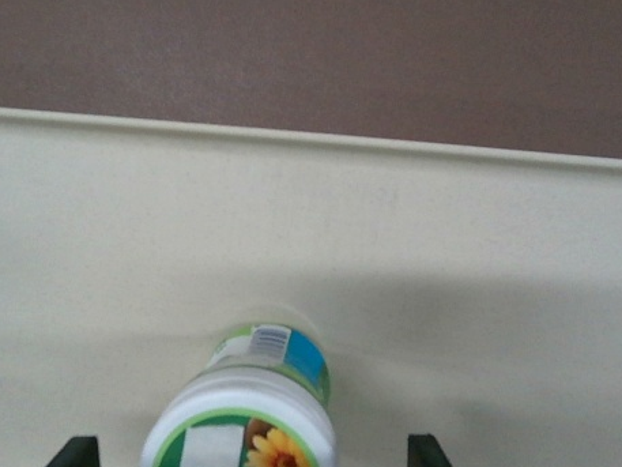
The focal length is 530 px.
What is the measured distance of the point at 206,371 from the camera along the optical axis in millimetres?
162

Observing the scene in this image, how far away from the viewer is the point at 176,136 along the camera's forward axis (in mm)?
217

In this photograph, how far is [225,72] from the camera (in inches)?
8.52

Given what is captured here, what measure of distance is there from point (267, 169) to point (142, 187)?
53 mm

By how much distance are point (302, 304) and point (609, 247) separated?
0.126 meters

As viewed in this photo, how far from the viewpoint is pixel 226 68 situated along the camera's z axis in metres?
0.216

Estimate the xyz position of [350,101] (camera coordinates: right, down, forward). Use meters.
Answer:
(0.016, -0.053, 0.216)

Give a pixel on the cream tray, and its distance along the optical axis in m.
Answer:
(11, 245), 0.221 m

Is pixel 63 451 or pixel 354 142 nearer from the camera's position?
pixel 63 451

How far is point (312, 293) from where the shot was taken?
8.63 inches

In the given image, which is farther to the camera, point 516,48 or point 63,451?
point 516,48

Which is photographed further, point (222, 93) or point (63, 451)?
point (222, 93)

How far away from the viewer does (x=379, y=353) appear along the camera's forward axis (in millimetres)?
220

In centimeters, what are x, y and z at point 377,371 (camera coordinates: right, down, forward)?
(2.8, 5.8, 22.0)

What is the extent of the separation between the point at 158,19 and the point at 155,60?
1.6cm

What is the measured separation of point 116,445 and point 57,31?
18.0 cm

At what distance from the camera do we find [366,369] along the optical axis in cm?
22.0

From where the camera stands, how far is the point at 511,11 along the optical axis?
0.213m
